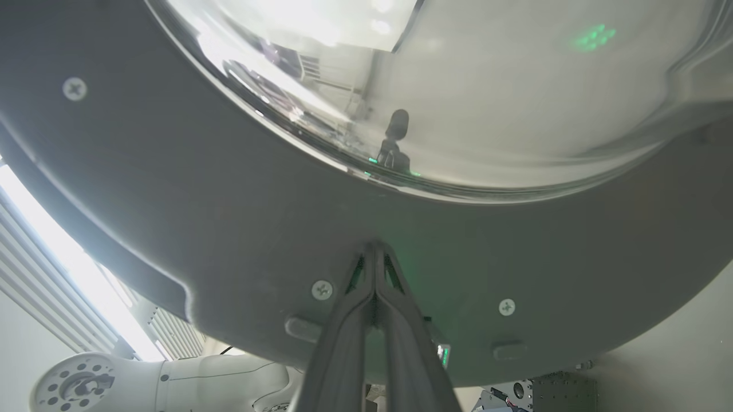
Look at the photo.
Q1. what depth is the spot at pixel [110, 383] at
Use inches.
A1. The camera sees the spot at pixel [110, 383] at a depth of 11.6 in.

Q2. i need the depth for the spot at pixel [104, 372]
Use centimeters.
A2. The spot at pixel [104, 372] is at a depth of 30.0 cm.

